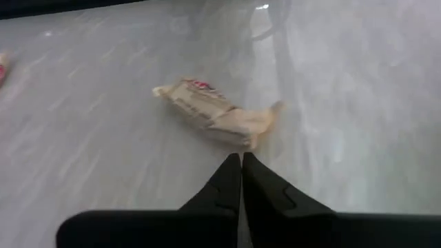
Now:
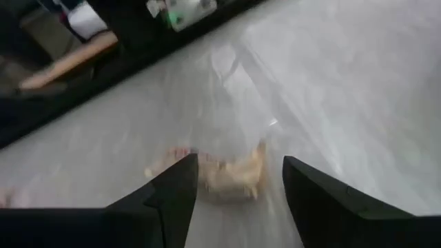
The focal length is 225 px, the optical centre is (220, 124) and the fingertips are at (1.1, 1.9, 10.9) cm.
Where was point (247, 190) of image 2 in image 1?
[246, 138]
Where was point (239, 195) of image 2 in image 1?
[237, 140]
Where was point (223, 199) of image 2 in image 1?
[220, 139]
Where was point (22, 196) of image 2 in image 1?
[23, 71]
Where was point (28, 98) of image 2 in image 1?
out of view
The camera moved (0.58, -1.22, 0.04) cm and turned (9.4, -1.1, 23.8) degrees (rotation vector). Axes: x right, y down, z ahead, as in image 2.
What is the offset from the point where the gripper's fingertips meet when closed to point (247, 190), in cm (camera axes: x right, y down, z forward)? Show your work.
Match in image 1: (246, 138)
Lens distortion: small
Corrected for the turn = (246, 138) rotated by (-9.4, 1.1, -23.8) degrees = (262, 162)
Disparity in y = 162 - 190 = -28 px
Pixels from centre = 162 - 124 = 38 px
Depth = (focal length · move down - pixels from centre · move ahead) / disparity = (225 · (-1.22) - 38 · 0.04) / (-28) = (-274.5 - 1.52) / (-28) = -276.02 / (-28) = 9.9 cm
Right of the camera = (x - centre x) · depth / focal length = (247 - 220) · 9.9 / 225 = 1.2 cm
Down from the camera = (y - centre y) · depth / focal length = (190 - 124) · 9.9 / 225 = 2.9 cm
From the fingertips = (right, down, depth) - fingertips = (1.2, 2.9, 9.9) - (1.1, 1.9, 10.9) = (0.1, 1.0, -1.0) cm
Is that point where the fingertips would close? yes
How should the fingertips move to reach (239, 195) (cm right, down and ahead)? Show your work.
Match in image 1: (237, 140)
Lens distortion: small
Corrected for the turn = (237, 140) rotated by (-9.4, 1.1, -23.8) degrees = (254, 167)
Disparity in y = 167 - 195 = -28 px
Pixels from centre = 167 - 124 = 43 px
Depth = (focal length · move down - pixels from centre · move ahead) / disparity = (225 · (-1.22) - 43 · 0.04) / (-28) = (-274.5 - 1.72) / (-28) = -276.22 / (-28) = 9.9 cm
Right of the camera = (x - centre x) · depth / focal length = (239 - 220) · 9.9 / 225 = 0.8 cm
Down from the camera = (y - centre y) · depth / focal length = (195 - 124) · 9.9 / 225 = 3.1 cm
From the fingertips = (right, down, depth) - fingertips = (0.8, 3.1, 9.9) - (1.1, 1.9, 10.9) = (-0.3, 1.2, -1.0) cm
Is that point where the fingertips would close? yes
